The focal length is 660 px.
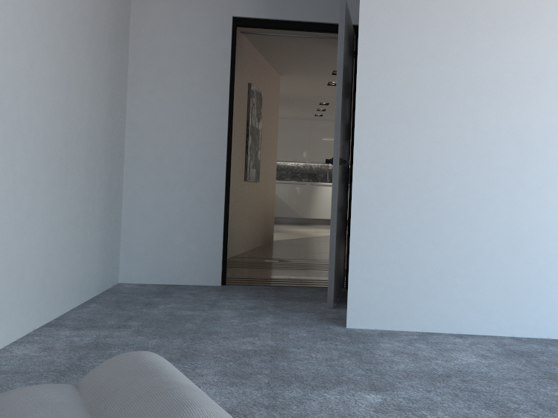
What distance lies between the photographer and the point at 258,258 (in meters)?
7.32

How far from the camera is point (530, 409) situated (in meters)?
2.30

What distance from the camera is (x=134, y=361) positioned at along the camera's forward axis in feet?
4.38

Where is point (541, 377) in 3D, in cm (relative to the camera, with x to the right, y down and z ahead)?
(111, 72, 271)

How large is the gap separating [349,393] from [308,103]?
423 inches

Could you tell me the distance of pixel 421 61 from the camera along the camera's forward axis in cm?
357

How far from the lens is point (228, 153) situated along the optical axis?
5.16 metres

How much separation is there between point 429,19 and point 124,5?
2426mm

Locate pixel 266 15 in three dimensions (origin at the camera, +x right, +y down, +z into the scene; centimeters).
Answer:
(-9, -150, 510)

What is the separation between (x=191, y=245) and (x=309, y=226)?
957 cm

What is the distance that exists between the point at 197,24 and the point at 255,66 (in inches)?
122

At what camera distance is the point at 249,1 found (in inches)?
201

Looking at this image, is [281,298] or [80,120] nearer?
[80,120]

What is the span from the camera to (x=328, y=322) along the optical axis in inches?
150

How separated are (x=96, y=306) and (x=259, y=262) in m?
2.95

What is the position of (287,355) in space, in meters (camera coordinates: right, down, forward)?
(0.04, 0.67, 3.02)

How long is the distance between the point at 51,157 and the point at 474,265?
2332mm

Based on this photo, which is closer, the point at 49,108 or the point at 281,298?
the point at 49,108

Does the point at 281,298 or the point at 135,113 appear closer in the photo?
the point at 281,298

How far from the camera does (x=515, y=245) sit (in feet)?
11.5

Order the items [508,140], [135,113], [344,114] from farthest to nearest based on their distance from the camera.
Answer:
[135,113]
[344,114]
[508,140]

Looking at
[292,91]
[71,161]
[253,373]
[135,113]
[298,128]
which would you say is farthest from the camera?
[298,128]

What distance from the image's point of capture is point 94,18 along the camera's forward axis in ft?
13.7
